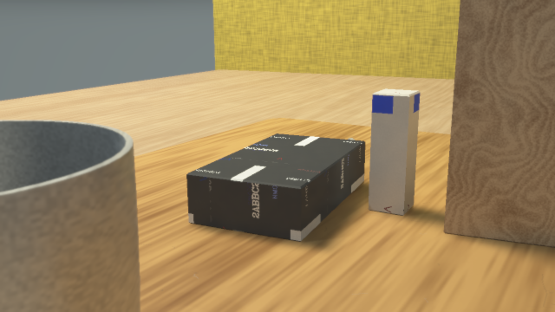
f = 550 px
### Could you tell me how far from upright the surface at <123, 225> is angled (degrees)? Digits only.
1

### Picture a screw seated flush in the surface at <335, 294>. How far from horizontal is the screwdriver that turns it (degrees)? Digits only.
90

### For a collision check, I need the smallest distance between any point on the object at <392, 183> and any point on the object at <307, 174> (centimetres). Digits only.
1.7

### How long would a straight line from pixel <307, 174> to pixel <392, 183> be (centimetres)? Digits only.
5.0

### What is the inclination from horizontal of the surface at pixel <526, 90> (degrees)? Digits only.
90

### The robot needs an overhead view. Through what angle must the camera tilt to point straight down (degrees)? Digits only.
76

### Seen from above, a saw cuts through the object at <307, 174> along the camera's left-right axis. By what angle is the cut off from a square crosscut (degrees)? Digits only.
24

